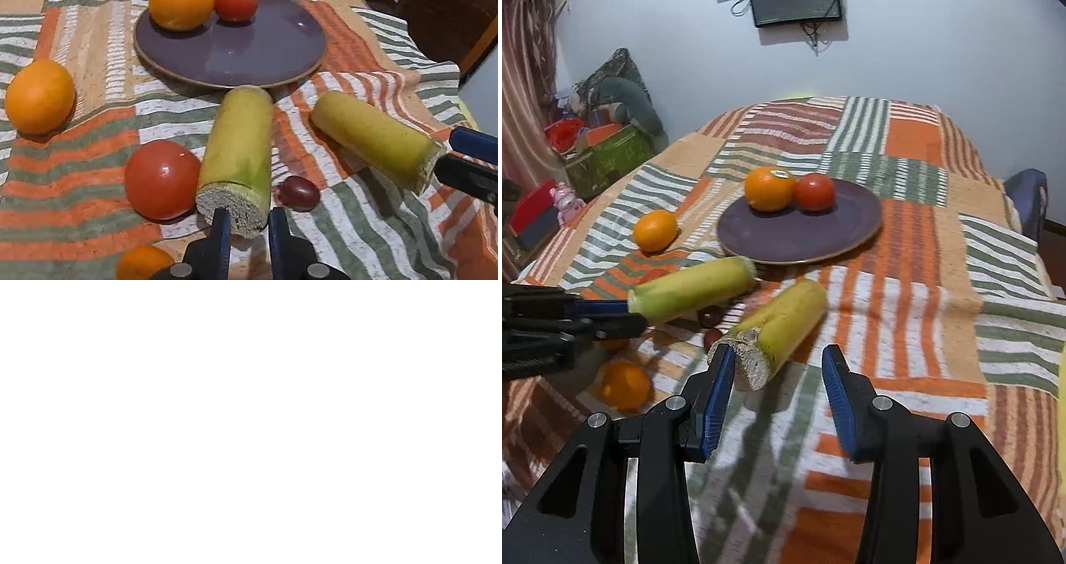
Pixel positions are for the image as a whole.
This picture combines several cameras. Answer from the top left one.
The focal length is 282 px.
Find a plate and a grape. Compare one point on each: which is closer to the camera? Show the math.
Plate: pixel (274, 66), depth ≈ 25.2 cm
Grape: pixel (299, 193), depth ≈ 17.2 cm
Compare the depths: 17.2 < 25.2
Answer: grape
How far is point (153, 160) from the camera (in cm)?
14.8
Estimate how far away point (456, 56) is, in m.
1.52
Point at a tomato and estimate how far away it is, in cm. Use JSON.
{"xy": [236, 0], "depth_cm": 26.3}
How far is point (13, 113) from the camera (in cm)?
15.6
